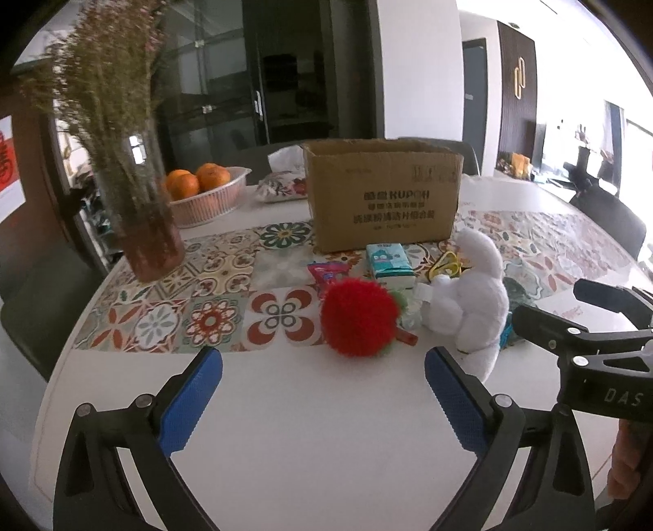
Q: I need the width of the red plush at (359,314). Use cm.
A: 7.3 cm
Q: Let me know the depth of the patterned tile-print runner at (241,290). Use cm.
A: 33.9 cm
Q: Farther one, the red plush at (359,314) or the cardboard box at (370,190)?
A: the cardboard box
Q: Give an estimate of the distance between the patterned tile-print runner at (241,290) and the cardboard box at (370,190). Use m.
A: 0.226 m
